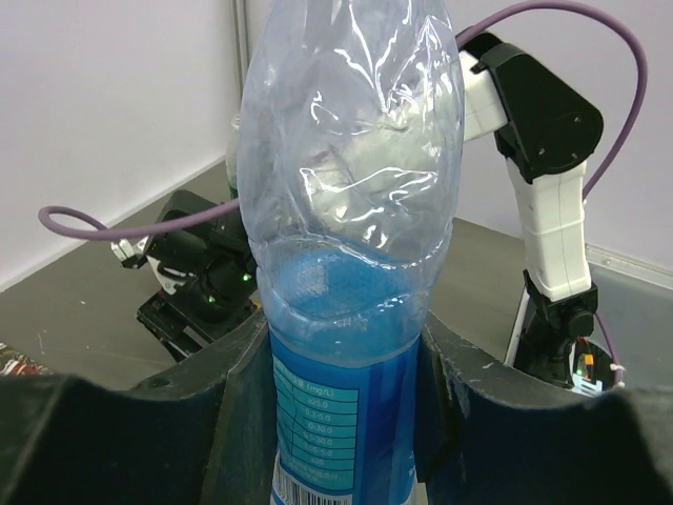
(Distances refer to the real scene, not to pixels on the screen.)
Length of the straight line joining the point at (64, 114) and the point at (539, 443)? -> Close to 79 cm.
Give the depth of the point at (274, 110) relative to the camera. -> The point at (274, 110) sits about 9 cm away.
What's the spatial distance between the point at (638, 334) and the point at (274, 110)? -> About 75 cm, straight-line.
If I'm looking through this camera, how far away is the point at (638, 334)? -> Its depth is about 65 cm.
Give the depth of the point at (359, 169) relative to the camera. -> Estimated at 9 cm.
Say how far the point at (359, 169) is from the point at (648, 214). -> Roughly 83 cm.
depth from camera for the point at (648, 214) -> 72 cm or so.
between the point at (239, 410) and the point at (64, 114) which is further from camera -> That would be the point at (64, 114).
